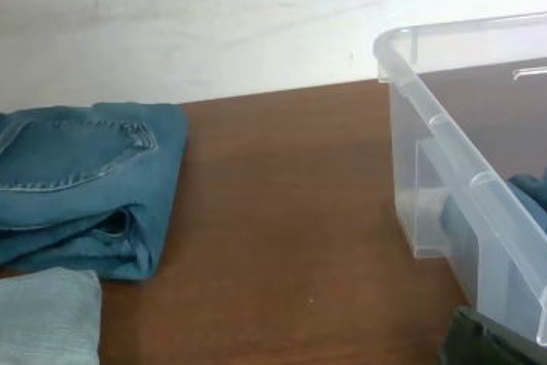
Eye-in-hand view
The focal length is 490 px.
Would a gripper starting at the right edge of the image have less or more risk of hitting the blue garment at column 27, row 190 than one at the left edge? less
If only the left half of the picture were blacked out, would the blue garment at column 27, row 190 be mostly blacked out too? yes
